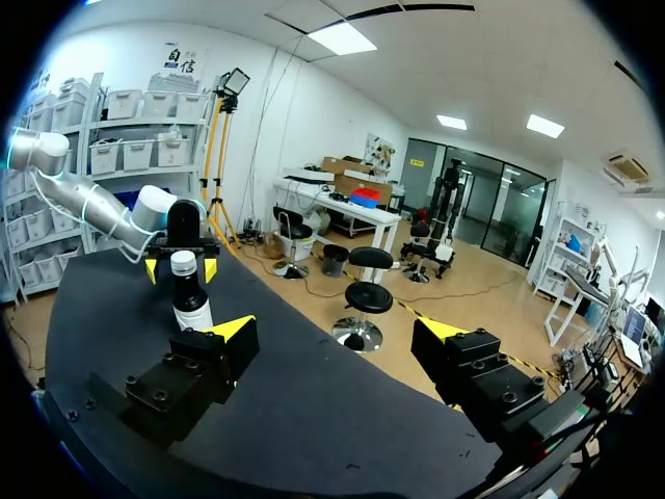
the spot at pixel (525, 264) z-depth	3.66 metres
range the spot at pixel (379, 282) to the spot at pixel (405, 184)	3.79 metres
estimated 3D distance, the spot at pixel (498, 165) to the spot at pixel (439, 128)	1.62 metres
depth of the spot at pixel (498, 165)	3.74 metres
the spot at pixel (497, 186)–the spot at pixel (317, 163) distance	3.99 metres
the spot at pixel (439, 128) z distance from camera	4.02 metres
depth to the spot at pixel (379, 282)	2.30 metres
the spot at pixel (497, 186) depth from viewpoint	3.87 metres
